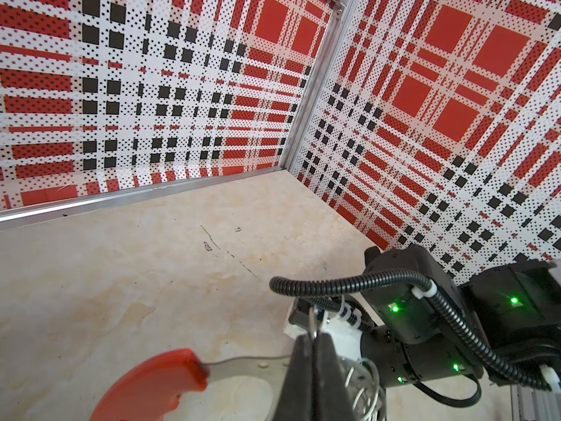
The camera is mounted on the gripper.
Relative to the spot at 48,237, the spot at 460,215 is further back by 16.5 cm.
The spot at 144,5 has a depth from the camera of 39.9 cm.
Measured from the camera, the closer of the spot at 57,382 and the spot at 514,191 is the spot at 57,382.
Measured from the camera, the closer of the spot at 245,135 and the spot at 223,281 is the spot at 223,281.
As the crow flies, the spot at 57,382 to the spot at 223,281 is 20.2 cm.
The spot at 144,5 and the spot at 514,191 sit about 74.4 cm from each other.
